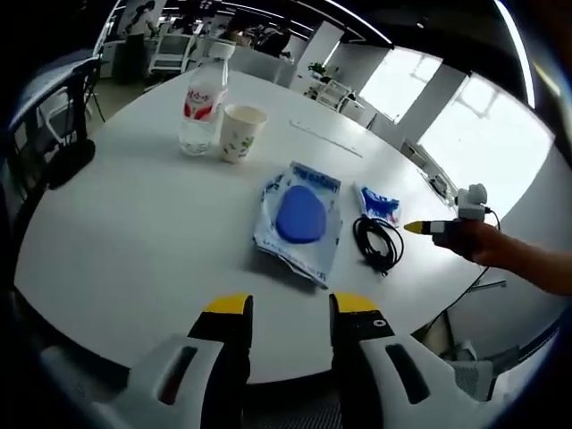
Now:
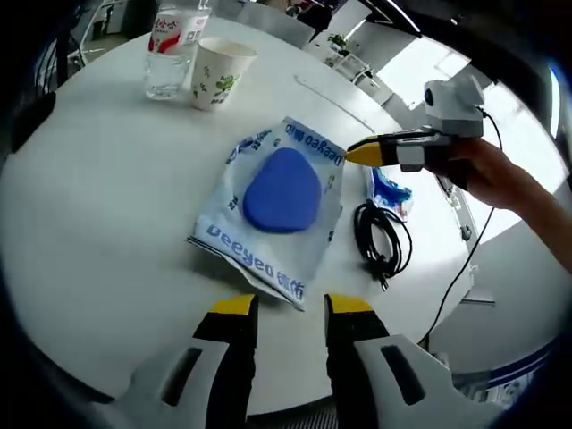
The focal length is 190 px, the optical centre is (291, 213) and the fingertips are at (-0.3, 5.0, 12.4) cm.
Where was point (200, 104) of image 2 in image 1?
[230, 158]
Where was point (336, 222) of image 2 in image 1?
[340, 231]
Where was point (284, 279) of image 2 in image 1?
[312, 271]
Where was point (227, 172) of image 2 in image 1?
[263, 207]
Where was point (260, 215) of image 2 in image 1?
[289, 232]
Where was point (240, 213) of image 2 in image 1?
[276, 232]
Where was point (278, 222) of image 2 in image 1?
[301, 235]
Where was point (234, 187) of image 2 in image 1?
[270, 216]
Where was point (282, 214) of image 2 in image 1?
[302, 230]
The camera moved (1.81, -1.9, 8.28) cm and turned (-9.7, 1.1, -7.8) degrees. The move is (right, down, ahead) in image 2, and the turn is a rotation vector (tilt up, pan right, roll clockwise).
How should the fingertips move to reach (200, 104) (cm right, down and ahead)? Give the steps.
In image 1: (230, 158)
Lens distortion: too large to triangulate
Depth ≈ 17.0 cm
Right of the camera ≈ -10.3 cm
Down from the camera ≈ -12.3 cm
Offset = (right, down, depth) - fingertips = (-10.3, -12.3, 17.0) - (-0.3, 5.0, 12.4) = (-10.0, -17.3, 4.6) cm
Between the fingers? no
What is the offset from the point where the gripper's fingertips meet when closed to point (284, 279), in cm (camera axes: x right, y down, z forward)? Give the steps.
In image 1: (312, 271)
Lens distortion: small
Corrected for the turn = (312, 271) rotated by (9.7, -1.1, 7.8) degrees = (302, 239)
Disparity in y = 239 - 279 = -40 px
Pixels from centre = 239 - 213 = 26 px
Depth = (focal length · move down - pixels from centre · move ahead) / disparity = (190 · (-1.9) - 26 · 8.28) / (-40) = (-361 - 215.28) / (-40) = -576.28 / (-40) = 14.4 cm
Right of the camera ≈ -0.6 cm
Down from the camera ≈ 5.3 cm
Offset = (right, down, depth) - fingertips = (-0.6, 5.3, 14.4) - (-0.3, 5.0, 12.4) = (-0.3, 0.3, 2.0) cm
Between the fingers? no
